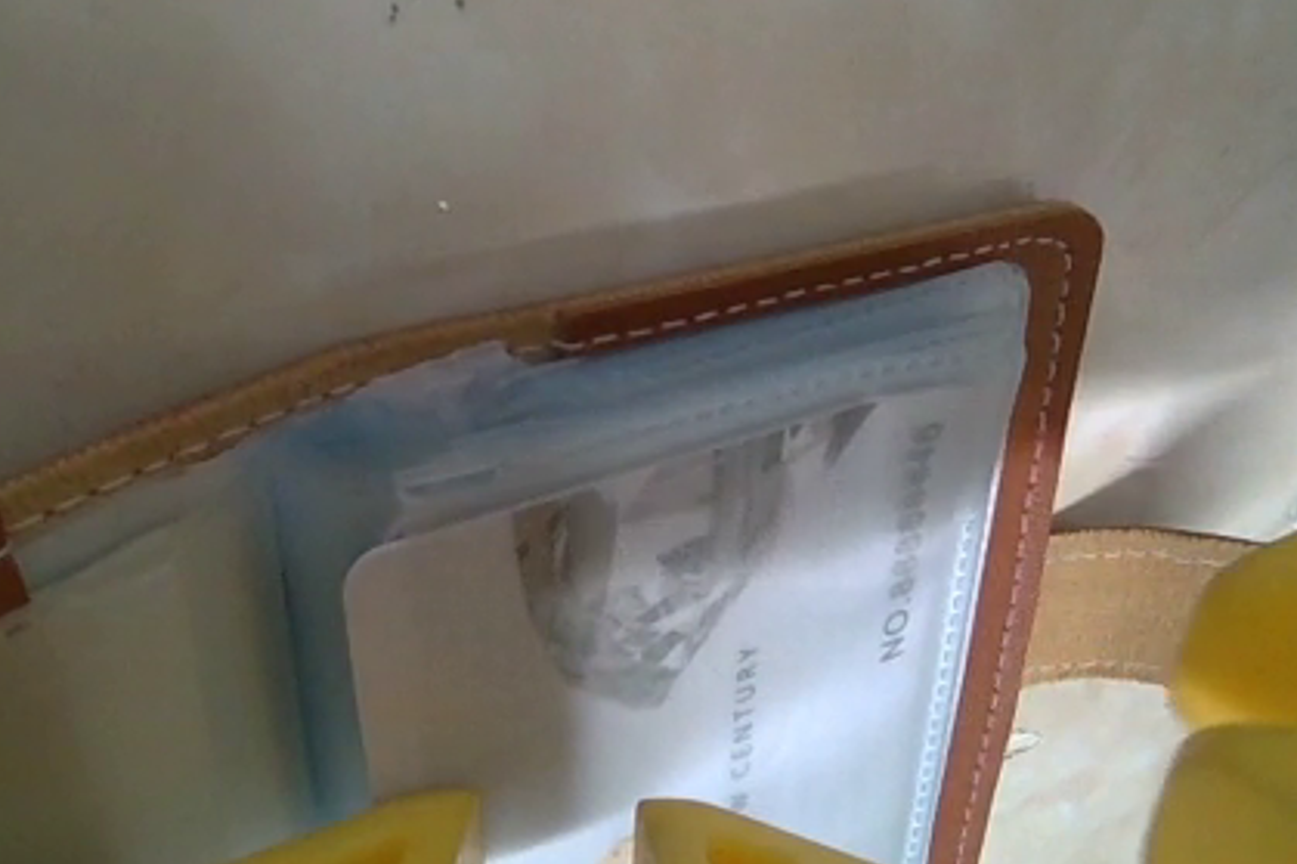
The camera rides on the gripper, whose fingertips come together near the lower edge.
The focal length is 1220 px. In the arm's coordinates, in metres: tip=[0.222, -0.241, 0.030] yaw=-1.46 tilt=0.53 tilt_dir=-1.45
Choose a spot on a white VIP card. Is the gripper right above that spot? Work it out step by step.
White VIP card: pixel (725, 624)
Spot straight below the gripper: (536, 824)
Error right in the image: about 0.019 m
Error up in the image: about 0.013 m
Image right, in the arm's axes = (cos(yaw), sin(yaw)) = (cos(-1.46), sin(-1.46)) = (0.111, -0.994)
Image up, in the arm's axes = (-sin(yaw), cos(yaw)) = (0.994, 0.111)
Move = error right * image right + error up * image up = 0.019 * (0.111, -0.994) + 0.013 * (0.994, 0.111) = (0.015, -0.017) m
Target = tip + move = (0.222, -0.241) + (0.015, -0.017) = (0.237, -0.258) m
Length of the move = sqrt(0.015^2 + (-0.017)^2) = 0.023 m
Lined up (within 0.02 m)? 0.023 >= 0.02, so no
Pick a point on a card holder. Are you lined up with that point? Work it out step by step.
Card holder: pixel (17, 716)
Spot straight below the gripper: (536, 824)
Error right in the image: about -0.033 m
Error up in the image: about 0.017 m
Image right, in the arm's axes = (cos(yaw), sin(yaw)) = (cos(-1.46), sin(-1.46)) = (0.111, -0.994)
Image up, in the arm's axes = (-sin(yaw), cos(yaw)) = (0.994, 0.111)
Move = error right * image right + error up * image up = -0.033 * (0.111, -0.994) + 0.017 * (0.994, 0.111) = (0.013, 0.035) m
Target = tip + move = (0.222, -0.241) + (0.013, 0.035) = (0.235, -0.206) m
Length of the move = sqrt(0.013^2 + 0.035^2) = 0.037 m
Lined up (within 0.02 m)? 0.037 >= 0.02, so no
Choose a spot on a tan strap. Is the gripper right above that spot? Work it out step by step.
Tan strap: pixel (1122, 586)
Spot straight below the gripper: (536, 824)
Error right in the image: about 0.083 m
Error up in the image: about -0.009 m, after correcting for the viewing angle (in raw pixels, the point is above the landing spot)
Image right, in the arm's axes = (cos(yaw), sin(yaw)) = (cos(-1.46), sin(-1.46)) = (0.111, -0.994)
Image up, in the arm's axes = (-sin(yaw), cos(yaw)) = (0.994, 0.111)
Move = error right * image right + error up * image up = 0.083 * (0.111, -0.994) + (-0.009) * (0.994, 0.111) = (0.000, -0.084) m
Target = tip + move = (0.222, -0.241) + (0.000, -0.084) = (0.222, -0.325) m
Length of the move = sqrt(0.000^2 + (-0.084)^2) = 0.084 m
Lined up (within 0.02 m)? 0.084 >= 0.02, so no
